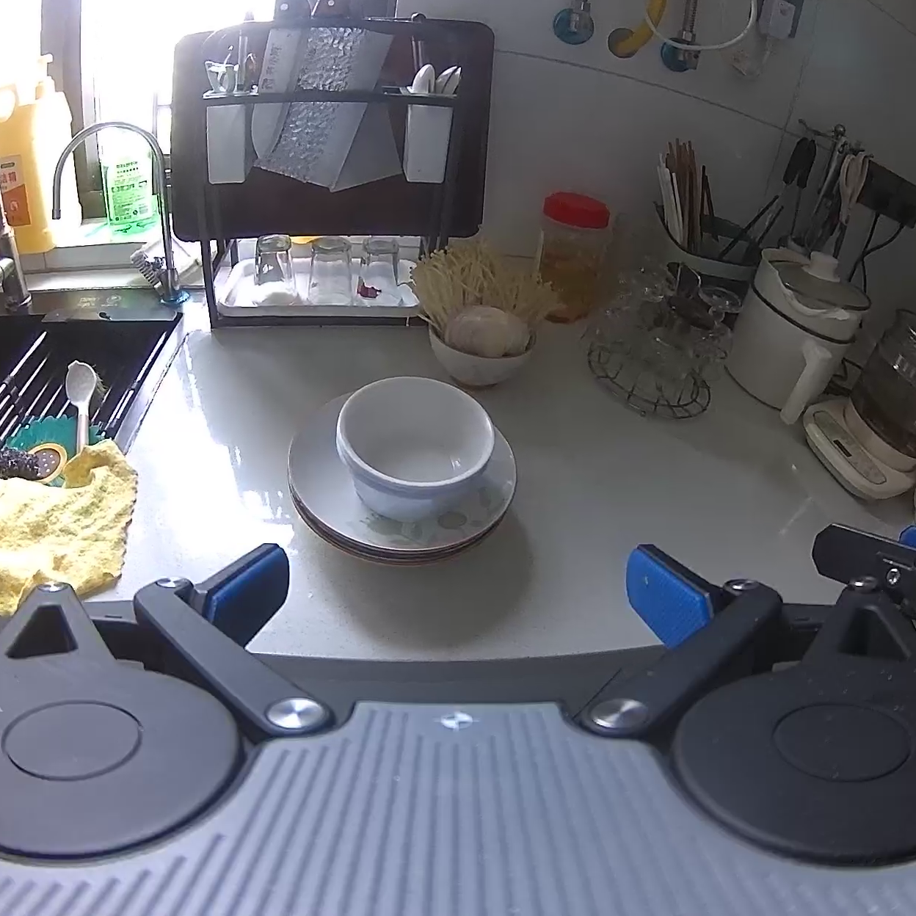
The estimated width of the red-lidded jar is 9.3 centimetres.
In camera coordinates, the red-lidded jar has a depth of 69.8 centimetres.
